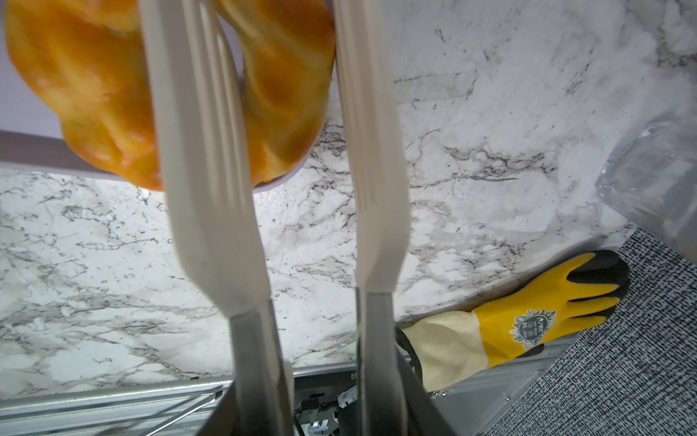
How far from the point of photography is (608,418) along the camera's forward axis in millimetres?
374

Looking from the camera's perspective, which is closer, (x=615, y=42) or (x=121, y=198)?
(x=121, y=198)

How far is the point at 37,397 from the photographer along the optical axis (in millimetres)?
187

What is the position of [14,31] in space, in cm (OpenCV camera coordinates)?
(-9.9, -5.2, 6.9)

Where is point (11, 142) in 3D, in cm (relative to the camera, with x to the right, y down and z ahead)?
(-13.9, -2.9, 9.8)

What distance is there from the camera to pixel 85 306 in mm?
156

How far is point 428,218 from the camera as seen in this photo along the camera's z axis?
0.198 meters

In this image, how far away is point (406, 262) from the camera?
21.9 centimetres

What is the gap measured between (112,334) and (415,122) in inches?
9.25

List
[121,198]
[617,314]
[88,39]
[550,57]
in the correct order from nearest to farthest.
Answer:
[88,39] → [121,198] → [550,57] → [617,314]

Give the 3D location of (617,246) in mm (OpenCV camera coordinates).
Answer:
(272, 25, 298)

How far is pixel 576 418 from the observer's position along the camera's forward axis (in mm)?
407

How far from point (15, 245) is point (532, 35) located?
28.9 cm

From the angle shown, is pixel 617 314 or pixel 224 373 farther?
pixel 617 314

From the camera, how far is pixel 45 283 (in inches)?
5.56

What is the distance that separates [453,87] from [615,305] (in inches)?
11.65

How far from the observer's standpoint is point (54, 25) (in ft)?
0.231

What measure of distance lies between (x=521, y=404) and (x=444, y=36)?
0.551m

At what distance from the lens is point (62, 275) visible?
0.464ft

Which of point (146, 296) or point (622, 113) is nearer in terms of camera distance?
point (146, 296)

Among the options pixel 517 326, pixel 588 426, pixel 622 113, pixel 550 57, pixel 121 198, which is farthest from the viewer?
pixel 588 426

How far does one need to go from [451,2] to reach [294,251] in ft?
0.504

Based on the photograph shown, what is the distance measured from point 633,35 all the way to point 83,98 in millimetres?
274
